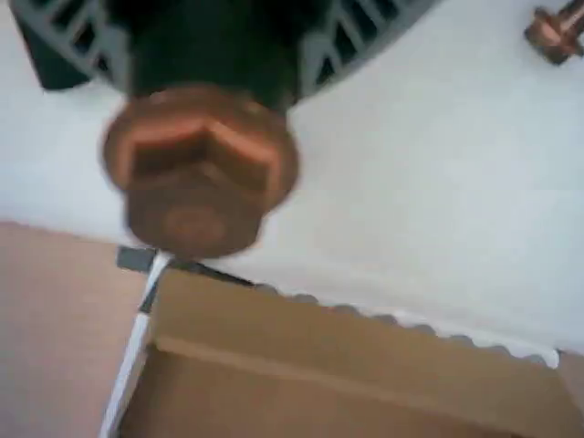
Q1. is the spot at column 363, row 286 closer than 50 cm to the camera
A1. Yes.

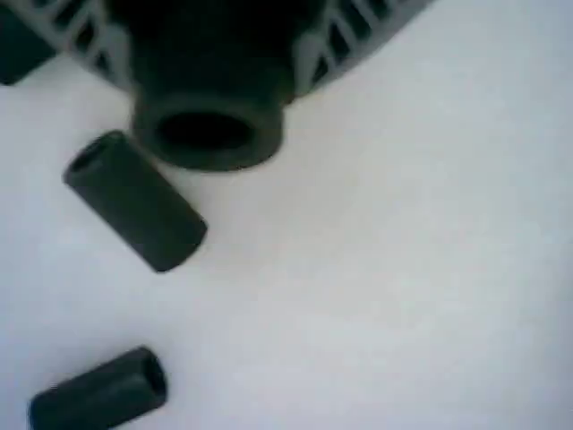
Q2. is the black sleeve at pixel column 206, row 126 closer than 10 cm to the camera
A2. Yes.

